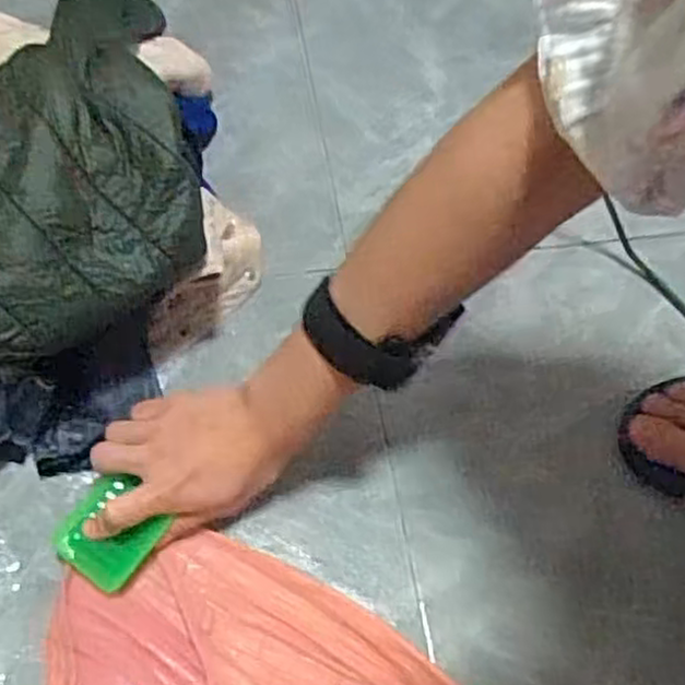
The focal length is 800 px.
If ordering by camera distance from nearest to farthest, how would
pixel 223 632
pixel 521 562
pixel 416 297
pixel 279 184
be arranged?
pixel 416 297 < pixel 223 632 < pixel 521 562 < pixel 279 184

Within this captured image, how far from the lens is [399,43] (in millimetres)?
801

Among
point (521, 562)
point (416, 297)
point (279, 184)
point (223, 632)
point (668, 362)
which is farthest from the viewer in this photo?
point (279, 184)

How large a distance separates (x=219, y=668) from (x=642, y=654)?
0.888 ft

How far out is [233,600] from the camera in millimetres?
509

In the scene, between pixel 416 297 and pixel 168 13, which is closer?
pixel 416 297

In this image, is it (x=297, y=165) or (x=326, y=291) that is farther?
(x=297, y=165)

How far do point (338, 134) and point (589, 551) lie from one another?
0.407 meters

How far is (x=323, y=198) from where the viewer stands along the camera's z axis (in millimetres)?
702

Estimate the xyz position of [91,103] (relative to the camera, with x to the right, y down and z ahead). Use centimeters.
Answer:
(-15.9, -15.0, 50.6)

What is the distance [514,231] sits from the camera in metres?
0.411

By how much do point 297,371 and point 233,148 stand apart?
31.9 centimetres

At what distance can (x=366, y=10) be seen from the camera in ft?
2.719

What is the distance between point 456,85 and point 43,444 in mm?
485

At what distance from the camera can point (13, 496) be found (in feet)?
1.740

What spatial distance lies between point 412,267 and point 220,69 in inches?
16.74

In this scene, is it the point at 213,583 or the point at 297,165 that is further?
the point at 297,165

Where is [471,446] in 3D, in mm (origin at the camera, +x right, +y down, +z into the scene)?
(89, 75, 589)

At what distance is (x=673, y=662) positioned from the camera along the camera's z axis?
1.732ft

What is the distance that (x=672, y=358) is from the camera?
2.083 feet

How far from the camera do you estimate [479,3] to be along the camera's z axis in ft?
2.718

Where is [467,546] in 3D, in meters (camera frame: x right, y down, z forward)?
(0.082, 0.139, 0.549)

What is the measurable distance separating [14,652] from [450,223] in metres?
0.374
